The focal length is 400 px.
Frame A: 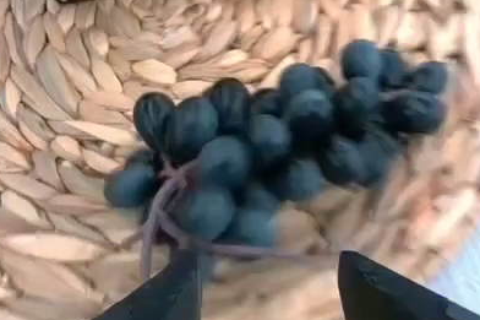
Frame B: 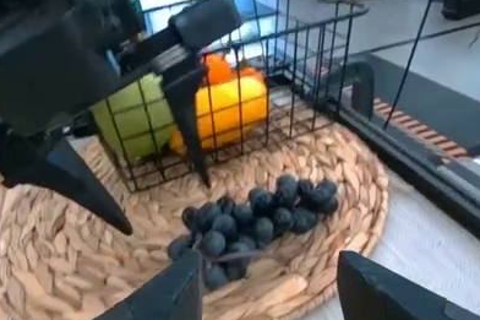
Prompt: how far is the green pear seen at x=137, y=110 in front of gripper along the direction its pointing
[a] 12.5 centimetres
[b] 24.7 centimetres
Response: b

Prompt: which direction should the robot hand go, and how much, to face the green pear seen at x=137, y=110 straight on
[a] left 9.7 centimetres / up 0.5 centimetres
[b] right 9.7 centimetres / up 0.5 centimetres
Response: a

